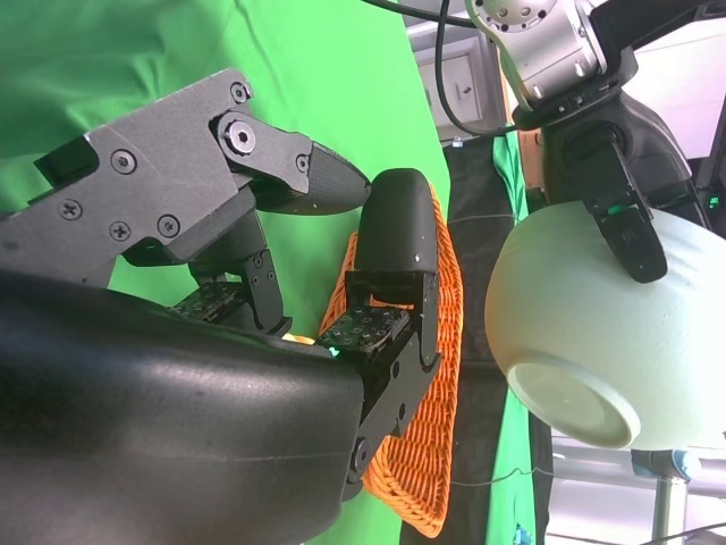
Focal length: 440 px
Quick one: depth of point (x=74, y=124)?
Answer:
7.7in
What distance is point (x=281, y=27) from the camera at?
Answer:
14.2in
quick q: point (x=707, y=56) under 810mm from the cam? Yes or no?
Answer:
No
